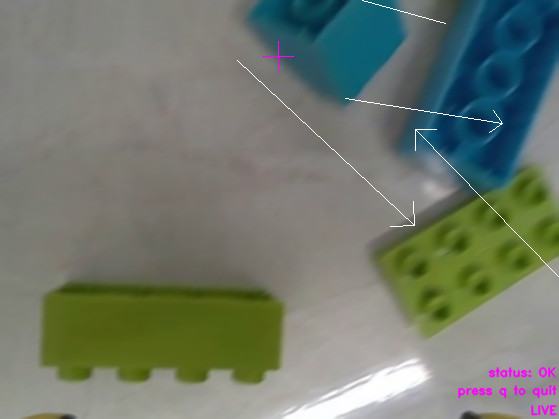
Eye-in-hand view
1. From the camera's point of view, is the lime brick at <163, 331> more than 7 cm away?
Yes
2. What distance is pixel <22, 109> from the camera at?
About 17.1 cm
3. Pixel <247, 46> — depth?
About 18.4 cm
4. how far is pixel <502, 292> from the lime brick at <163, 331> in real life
About 12.1 cm
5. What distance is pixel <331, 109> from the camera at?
About 18.8 cm
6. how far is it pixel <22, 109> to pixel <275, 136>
About 8.0 cm
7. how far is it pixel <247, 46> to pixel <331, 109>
About 3.4 cm
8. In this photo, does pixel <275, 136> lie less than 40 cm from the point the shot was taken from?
Yes
